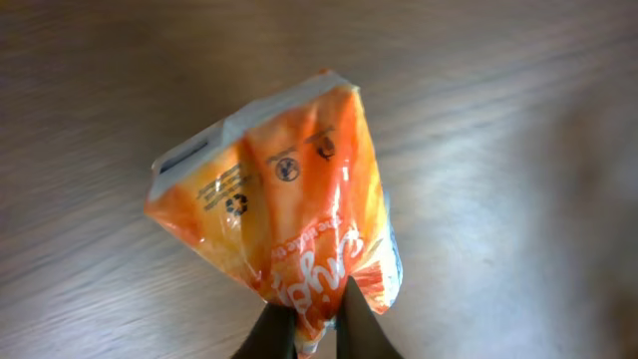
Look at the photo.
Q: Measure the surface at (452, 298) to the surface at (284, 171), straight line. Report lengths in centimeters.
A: approximately 16.7 cm
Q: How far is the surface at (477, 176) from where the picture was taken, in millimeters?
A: approximately 166 mm
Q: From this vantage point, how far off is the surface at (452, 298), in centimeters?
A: approximately 19.8 cm
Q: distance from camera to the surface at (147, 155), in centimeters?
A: approximately 13.0 cm
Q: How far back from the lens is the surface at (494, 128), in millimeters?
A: approximately 157 mm
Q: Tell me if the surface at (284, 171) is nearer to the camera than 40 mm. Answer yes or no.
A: no
